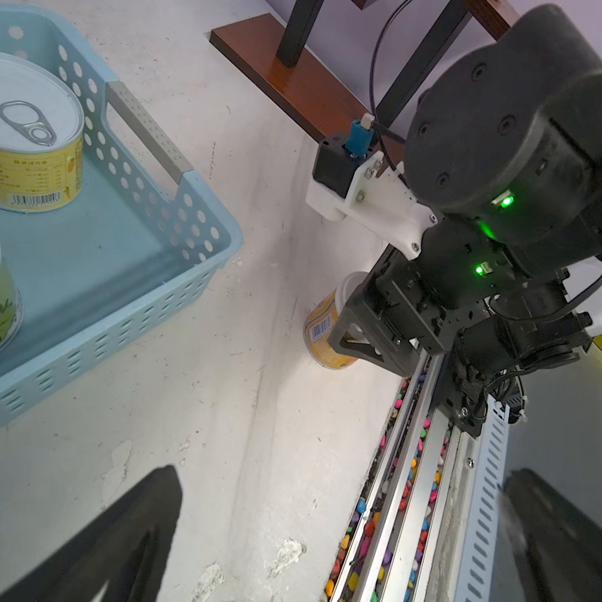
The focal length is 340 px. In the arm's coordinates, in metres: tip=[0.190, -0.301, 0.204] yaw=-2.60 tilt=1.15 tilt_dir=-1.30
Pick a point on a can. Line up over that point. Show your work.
Can: at (8, 116)
Where the gripper would land: (202, 521)
Error right in the image ≈ -0.178 m
Error up in the image ≈ 0.197 m
Image right, in the arm's axes = (cos(yaw), sin(yaw)) = (cos(-2.60), sin(-2.60)) = (-0.857, -0.516)
Image up, in the arm's axes = (-sin(yaw), cos(yaw)) = (0.516, -0.857)
Move = error right × image right + error up × image up = -0.178 × (-0.857, -0.516) + 0.197 × (0.516, -0.857) = (0.254, -0.077) m
Target = tip + move = (0.190, -0.301) + (0.254, -0.077) = (0.444, -0.378) m
Length of the move = √(0.254² + (-0.077)²) = 0.265 m
Lined up already (within 0.02 m)? 0.265 ≥ 0.02, so no
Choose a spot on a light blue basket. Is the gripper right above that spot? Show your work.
Light blue basket: at (111, 260)
Where the gripper would land: (202, 521)
Error right in the image ≈ -0.108 m
Error up in the image ≈ 0.162 m
Image right, in the arm's axes = (cos(yaw), sin(yaw)) = (cos(-2.60), sin(-2.60)) = (-0.857, -0.516)
Image up, in the arm's axes = (-sin(yaw), cos(yaw)) = (0.516, -0.857)
Move = error right × image right + error up × image up = -0.108 × (-0.857, -0.516) + 0.162 × (0.516, -0.857) = (0.176, -0.083) m
Target = tip + move = (0.190, -0.301) + (0.176, -0.083) = (0.366, -0.384) m
Length of the move = √(0.176² + (-0.083)²) = 0.195 m
Lined up (within 0.02 m)? 0.195 ≥ 0.02, so no
